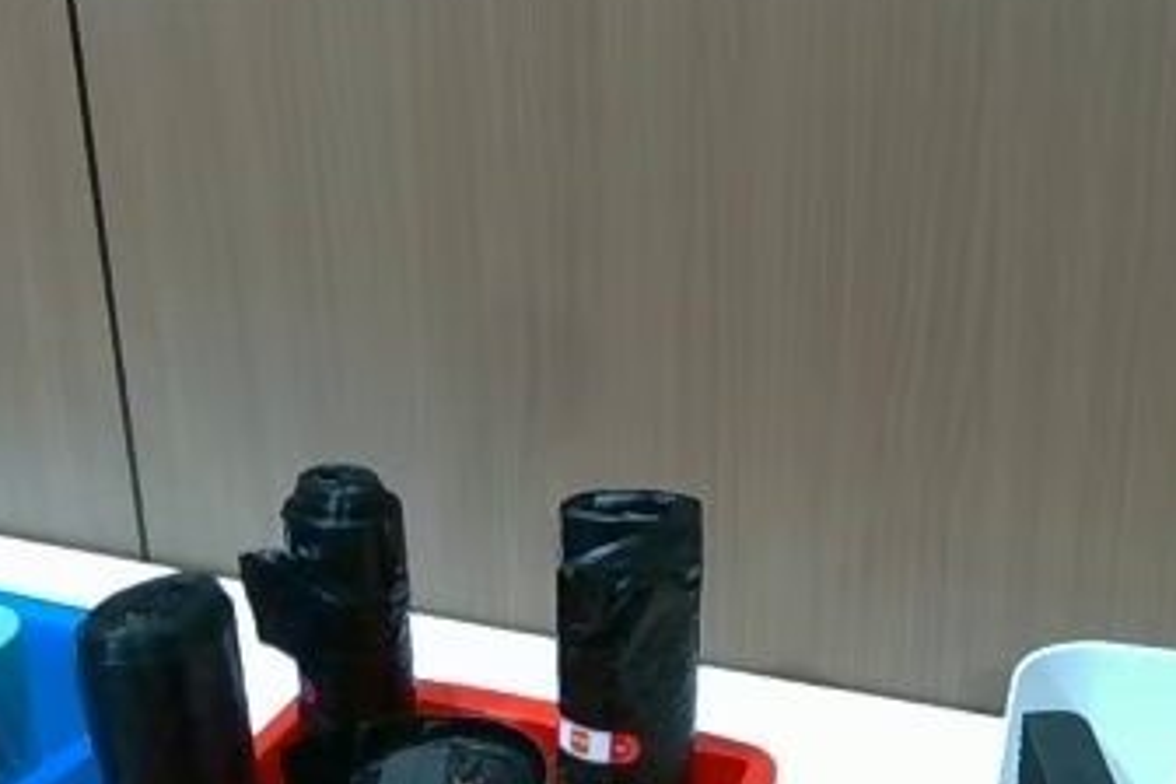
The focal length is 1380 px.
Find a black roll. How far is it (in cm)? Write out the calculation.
Pixel: (631, 547)
Edge pixels: (562, 736), (691, 742)
Size in pixels = √((691 − 562)² + (742 − 736)²) = 129 px
Actual size ≈ 4.1 cm
Distance = focal length × actual size / size in pixels = 1380 × 4.1 / 129 = 43.9 cm
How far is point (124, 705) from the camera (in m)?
0.35
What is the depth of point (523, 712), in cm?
48.9
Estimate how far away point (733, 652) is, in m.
0.65
